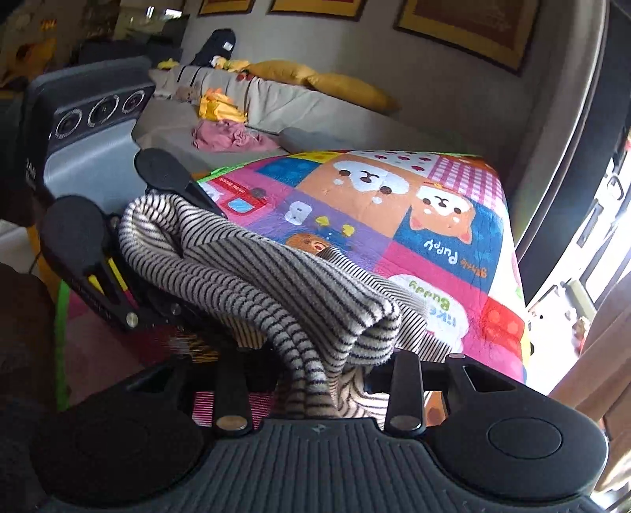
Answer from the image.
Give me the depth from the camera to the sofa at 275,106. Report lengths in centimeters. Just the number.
136.9
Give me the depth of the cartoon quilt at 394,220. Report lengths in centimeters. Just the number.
50.4
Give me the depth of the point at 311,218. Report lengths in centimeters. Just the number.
49.9
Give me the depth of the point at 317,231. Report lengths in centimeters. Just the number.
48.8
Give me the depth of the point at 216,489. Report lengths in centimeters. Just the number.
3.7
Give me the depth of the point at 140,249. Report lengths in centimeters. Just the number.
14.3
